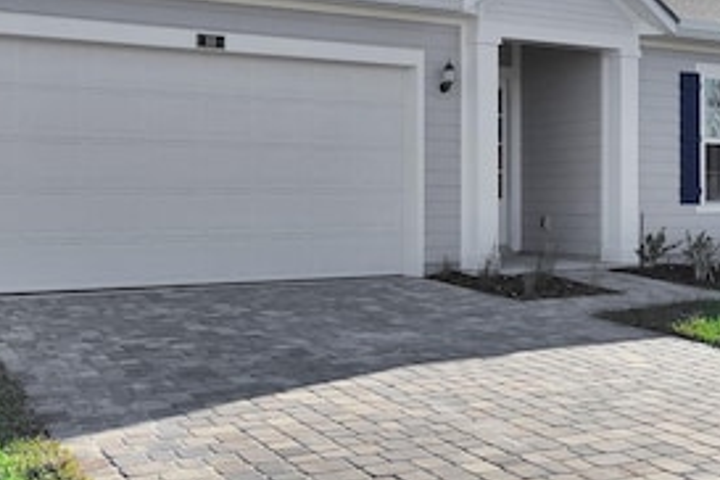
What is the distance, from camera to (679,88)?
1297 cm

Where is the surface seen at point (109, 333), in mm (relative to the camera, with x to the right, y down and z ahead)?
(-1951, 732, 7804)

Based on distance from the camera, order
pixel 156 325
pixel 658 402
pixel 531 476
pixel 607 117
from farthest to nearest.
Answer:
1. pixel 607 117
2. pixel 156 325
3. pixel 658 402
4. pixel 531 476

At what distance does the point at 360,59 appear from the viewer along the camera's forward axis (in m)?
11.1

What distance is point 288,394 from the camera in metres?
5.93

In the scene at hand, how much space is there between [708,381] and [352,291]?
4598 mm

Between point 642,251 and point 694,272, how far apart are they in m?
0.97

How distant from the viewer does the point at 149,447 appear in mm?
4853

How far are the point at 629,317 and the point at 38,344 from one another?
508 cm

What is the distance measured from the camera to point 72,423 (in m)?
5.29

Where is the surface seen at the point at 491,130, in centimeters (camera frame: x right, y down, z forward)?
(163, -135, 1171)

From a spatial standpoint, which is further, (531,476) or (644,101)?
(644,101)

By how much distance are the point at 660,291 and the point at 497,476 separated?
21.9 ft

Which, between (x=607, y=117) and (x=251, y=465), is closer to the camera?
(x=251, y=465)

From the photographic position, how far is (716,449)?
15.6 feet

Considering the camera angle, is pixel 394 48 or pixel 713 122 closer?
pixel 394 48

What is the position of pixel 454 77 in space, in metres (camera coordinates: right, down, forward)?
(1.16, -1.96, 11.53)

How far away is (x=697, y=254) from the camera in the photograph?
11524 mm

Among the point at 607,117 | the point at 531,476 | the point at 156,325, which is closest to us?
the point at 531,476

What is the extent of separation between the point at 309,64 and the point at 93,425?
6483 millimetres

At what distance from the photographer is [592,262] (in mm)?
12635

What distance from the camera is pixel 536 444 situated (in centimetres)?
488

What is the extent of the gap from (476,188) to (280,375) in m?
5.76
